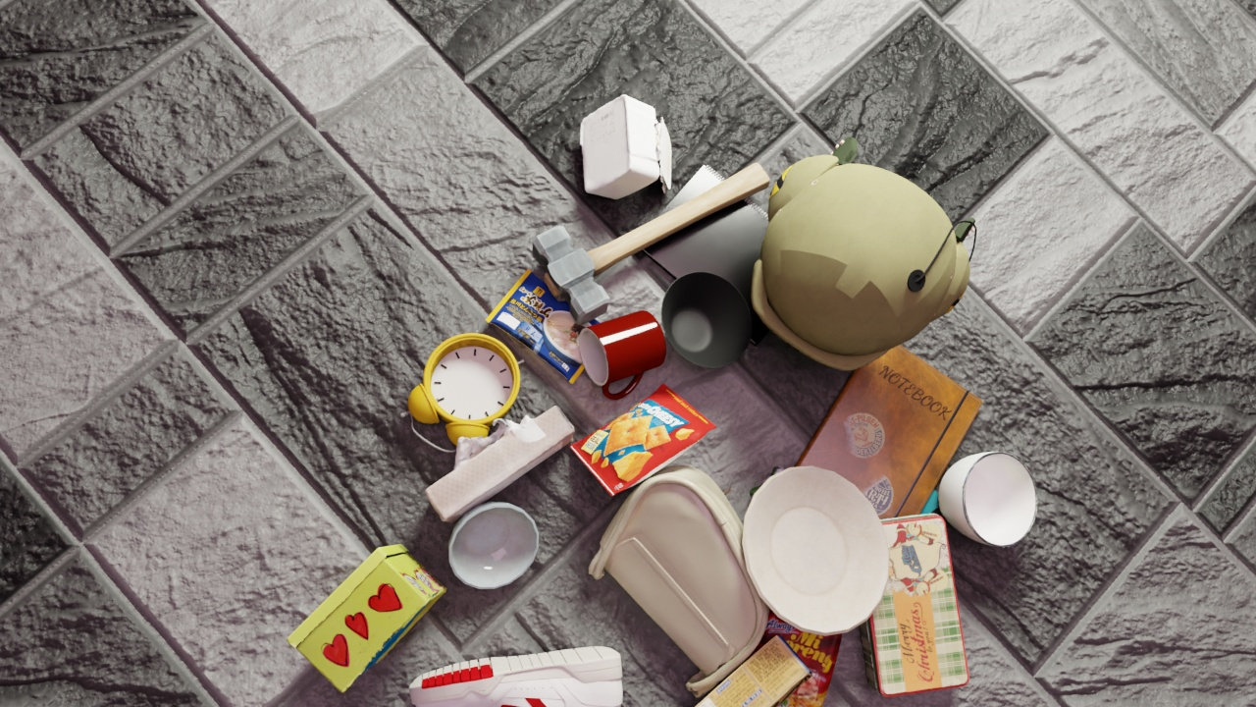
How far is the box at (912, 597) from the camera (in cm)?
108.2
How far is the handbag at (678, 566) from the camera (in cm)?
106.6
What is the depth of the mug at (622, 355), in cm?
110.6
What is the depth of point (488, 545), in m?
1.03
